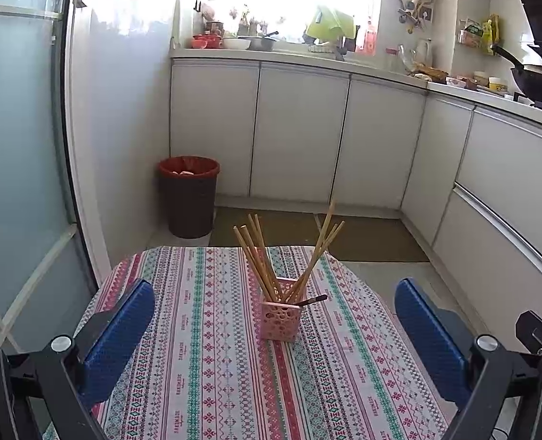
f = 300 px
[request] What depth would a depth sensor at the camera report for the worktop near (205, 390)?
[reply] 41.3 cm
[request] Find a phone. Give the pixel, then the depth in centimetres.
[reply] not visible
